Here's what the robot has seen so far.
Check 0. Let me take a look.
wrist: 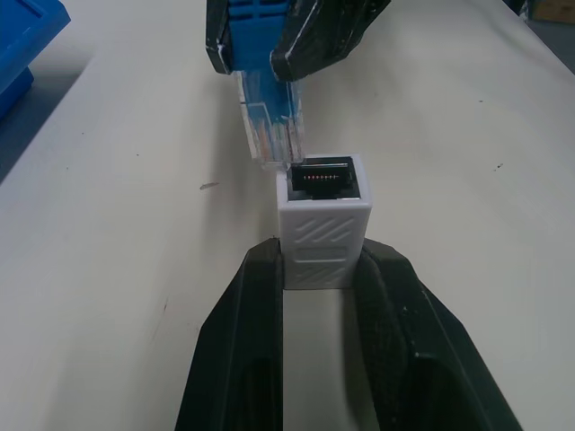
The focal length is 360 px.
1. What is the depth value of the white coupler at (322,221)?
8.1 cm
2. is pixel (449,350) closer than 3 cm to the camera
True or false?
false
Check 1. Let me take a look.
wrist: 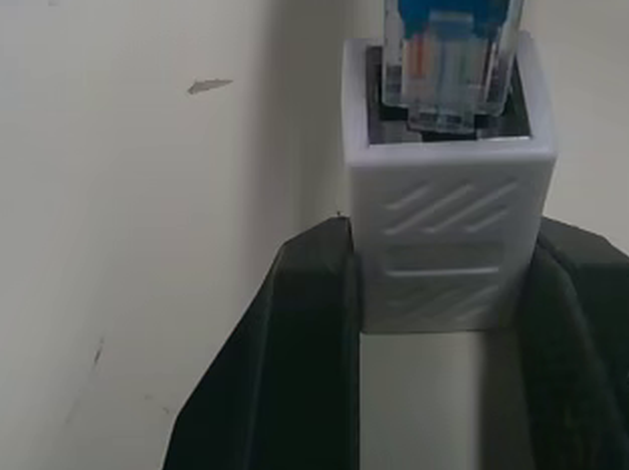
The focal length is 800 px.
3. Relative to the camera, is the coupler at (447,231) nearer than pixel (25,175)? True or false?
true
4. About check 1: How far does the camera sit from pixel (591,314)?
7.1 cm
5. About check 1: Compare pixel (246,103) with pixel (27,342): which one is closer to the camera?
pixel (27,342)
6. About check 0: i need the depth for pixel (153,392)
8.9 cm
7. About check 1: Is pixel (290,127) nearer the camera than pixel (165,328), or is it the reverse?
pixel (165,328)
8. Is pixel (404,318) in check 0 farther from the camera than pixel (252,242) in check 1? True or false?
false
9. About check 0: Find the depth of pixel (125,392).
8.9 cm
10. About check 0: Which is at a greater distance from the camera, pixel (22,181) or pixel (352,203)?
pixel (22,181)
